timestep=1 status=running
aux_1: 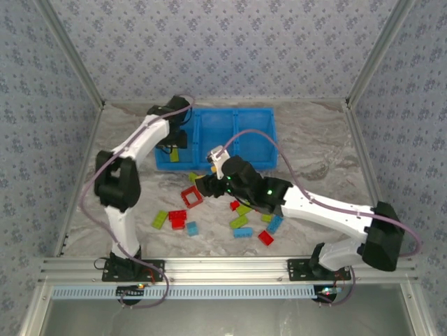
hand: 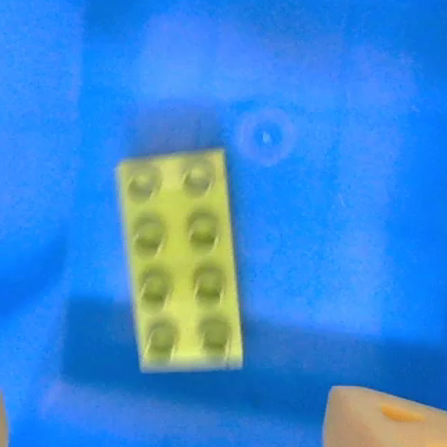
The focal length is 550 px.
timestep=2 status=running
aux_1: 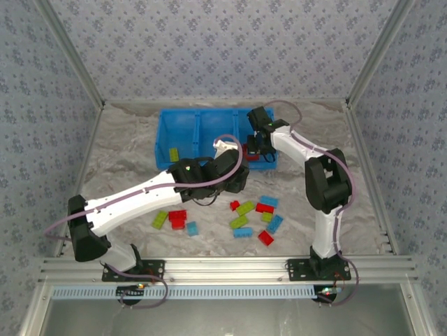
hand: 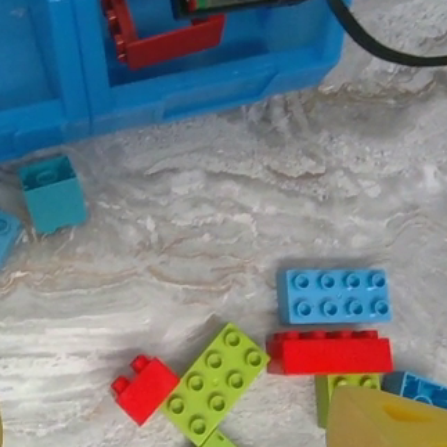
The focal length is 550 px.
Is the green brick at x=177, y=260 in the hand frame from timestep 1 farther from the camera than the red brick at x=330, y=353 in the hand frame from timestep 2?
No
